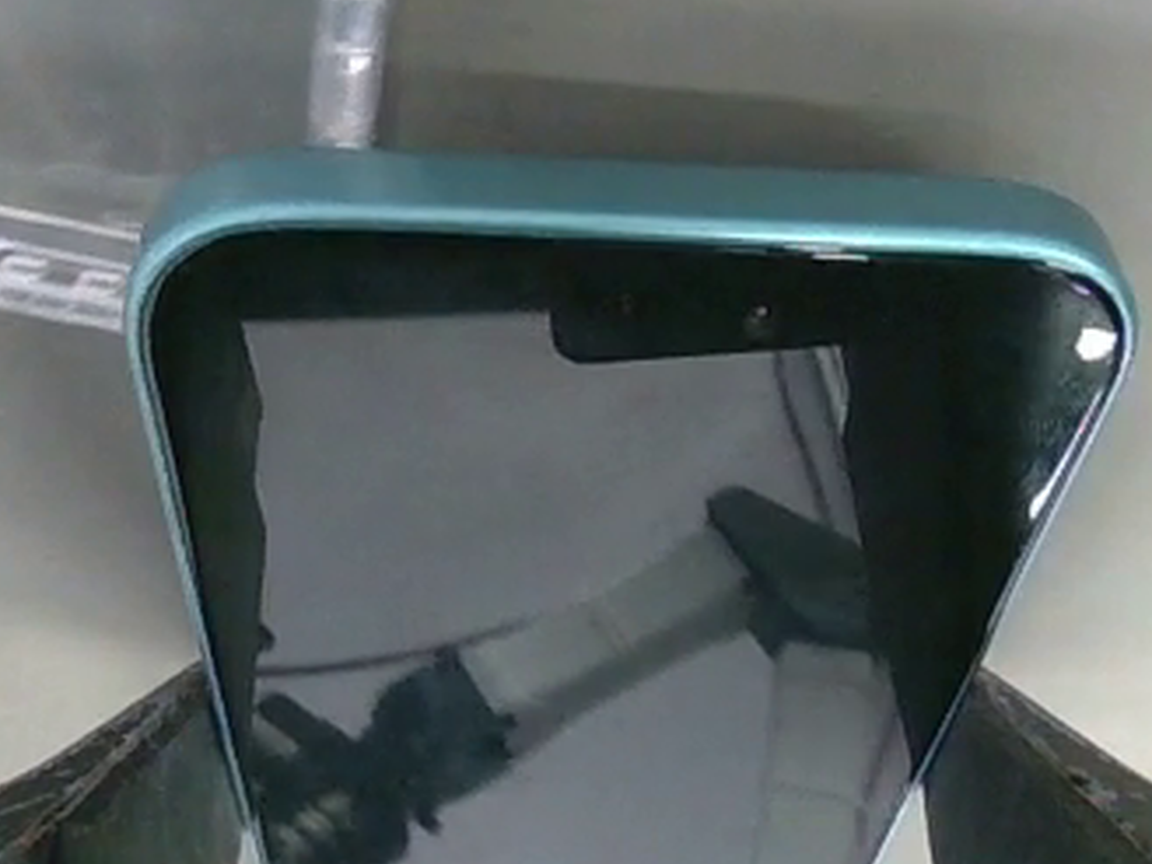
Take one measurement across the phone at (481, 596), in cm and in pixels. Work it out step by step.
True span ≈ 7.0 cm
Endpoints: (190, 596), (1003, 596)
Span in pixels = 1003 - 190 = 813 px
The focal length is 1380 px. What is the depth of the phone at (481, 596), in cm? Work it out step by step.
Distance from the camera = focal length * true span / span in pixels = 1380 * 7.0 / 813 = 11.9 cm
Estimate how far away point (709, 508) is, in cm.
11.0
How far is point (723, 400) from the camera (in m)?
0.101
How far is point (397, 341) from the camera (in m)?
0.096
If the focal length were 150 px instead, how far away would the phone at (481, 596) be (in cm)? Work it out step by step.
Distance from the camera = focal length * true span / span in pixels = 150 * 7.0 / 813 = 1.3 cm
